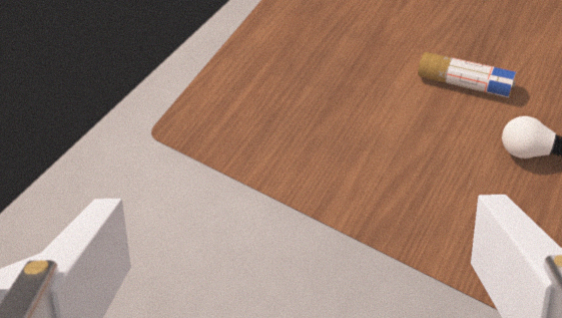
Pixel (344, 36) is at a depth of 417 mm.
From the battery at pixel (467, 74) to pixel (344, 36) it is 110 mm.
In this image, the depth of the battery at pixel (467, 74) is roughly 353 mm.
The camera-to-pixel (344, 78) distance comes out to 394 mm.
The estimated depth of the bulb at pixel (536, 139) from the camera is 309 mm.
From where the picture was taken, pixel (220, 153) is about 380 mm away.
